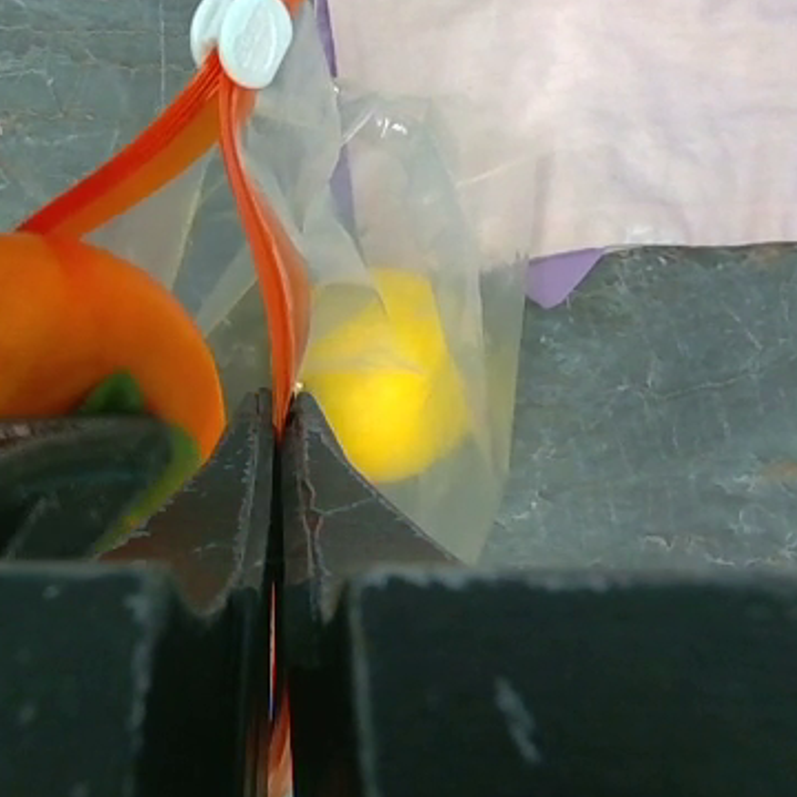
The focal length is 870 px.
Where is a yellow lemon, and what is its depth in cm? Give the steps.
Location: (381, 375)
Edges: (352, 291), (411, 474)
Size in the image = sqrt((411 - 352)**2 + (474 - 291)**2) = 192 px
Actual size ~ 7.6 cm
Depth = focal length * actual size / size in the image = 870 * 7.6 / 192 = 34.4 cm
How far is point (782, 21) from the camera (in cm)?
38.2
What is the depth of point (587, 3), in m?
0.38
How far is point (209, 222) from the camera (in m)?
0.37
